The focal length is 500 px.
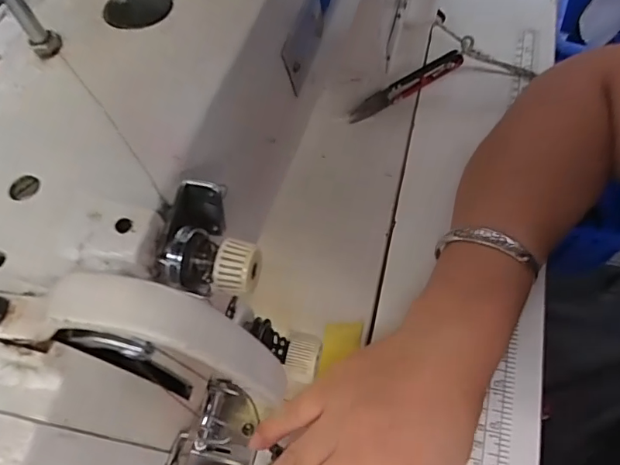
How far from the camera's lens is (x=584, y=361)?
458mm

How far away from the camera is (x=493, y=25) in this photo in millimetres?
592

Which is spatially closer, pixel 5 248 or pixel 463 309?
pixel 5 248

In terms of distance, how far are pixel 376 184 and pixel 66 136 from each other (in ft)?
0.888

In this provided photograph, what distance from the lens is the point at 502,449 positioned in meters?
0.293

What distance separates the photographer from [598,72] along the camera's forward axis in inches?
12.61

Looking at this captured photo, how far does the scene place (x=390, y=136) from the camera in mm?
417

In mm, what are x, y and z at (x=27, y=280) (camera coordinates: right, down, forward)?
(-66, 11, 120)

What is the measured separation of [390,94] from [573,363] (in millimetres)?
306

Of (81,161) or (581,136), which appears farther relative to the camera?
(581,136)

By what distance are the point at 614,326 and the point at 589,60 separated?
305 mm

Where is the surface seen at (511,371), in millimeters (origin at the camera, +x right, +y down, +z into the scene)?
(129, 89, 311)

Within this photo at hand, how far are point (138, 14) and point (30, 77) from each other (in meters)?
0.038

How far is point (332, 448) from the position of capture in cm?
26.4

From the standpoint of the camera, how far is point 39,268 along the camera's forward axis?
122mm

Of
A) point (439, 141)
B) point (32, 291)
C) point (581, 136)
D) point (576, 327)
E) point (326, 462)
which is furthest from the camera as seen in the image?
point (576, 327)

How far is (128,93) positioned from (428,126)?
31.1 centimetres

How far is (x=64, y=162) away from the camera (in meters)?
0.135

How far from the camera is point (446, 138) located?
0.413 metres

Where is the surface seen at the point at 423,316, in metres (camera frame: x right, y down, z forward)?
(0.064, 0.048, 0.278)

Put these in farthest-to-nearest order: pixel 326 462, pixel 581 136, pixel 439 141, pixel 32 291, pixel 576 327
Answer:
pixel 576 327, pixel 439 141, pixel 581 136, pixel 326 462, pixel 32 291

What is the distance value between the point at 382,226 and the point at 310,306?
3.16 inches

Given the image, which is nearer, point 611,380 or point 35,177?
point 35,177
